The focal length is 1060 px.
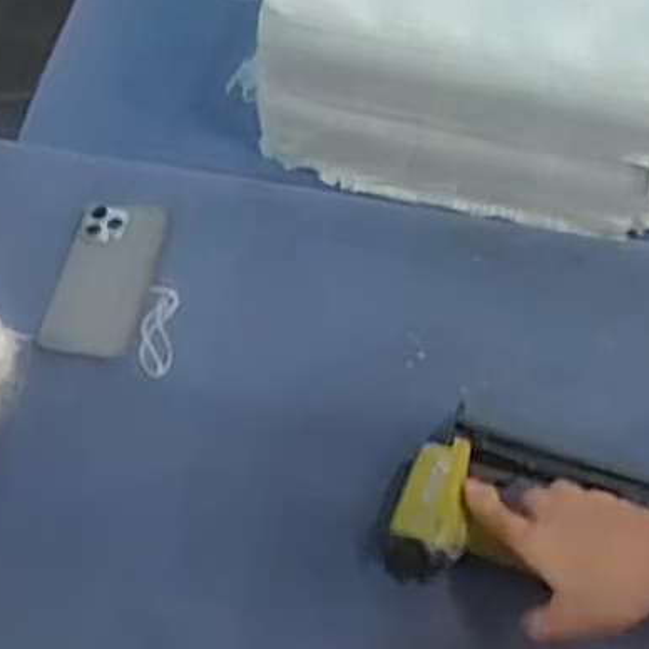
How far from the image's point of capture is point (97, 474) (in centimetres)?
89.7

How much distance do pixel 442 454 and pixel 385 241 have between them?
235 millimetres

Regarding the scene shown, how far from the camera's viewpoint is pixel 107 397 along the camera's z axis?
92.5cm

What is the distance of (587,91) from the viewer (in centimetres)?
91.3

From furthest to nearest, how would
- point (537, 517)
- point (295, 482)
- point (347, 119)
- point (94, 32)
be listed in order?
point (94, 32)
point (347, 119)
point (295, 482)
point (537, 517)

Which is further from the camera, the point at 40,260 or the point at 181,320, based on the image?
the point at 40,260

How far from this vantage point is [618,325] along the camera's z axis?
3.040ft

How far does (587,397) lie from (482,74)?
11.70 inches

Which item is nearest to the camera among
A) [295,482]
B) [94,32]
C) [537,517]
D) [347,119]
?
[537,517]

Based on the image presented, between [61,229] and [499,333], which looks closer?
[499,333]

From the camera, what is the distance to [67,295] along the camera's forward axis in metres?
1.001

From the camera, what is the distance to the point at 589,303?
3.075 ft

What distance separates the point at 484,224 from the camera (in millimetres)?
1016

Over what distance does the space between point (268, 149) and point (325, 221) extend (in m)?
0.143

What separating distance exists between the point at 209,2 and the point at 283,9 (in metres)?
0.359

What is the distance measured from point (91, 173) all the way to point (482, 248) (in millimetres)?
414

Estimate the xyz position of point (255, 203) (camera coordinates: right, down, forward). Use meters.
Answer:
(-0.069, -0.120, 1.047)

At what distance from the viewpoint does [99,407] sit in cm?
92.0

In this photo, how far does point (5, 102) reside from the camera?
2.440m

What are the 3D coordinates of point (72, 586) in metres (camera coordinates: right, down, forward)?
(-0.201, 0.209, 0.856)

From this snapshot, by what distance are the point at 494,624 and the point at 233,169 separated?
529 millimetres

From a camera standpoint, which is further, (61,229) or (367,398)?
(61,229)

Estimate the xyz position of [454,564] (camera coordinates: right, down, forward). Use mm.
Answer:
(98, 181, 799)
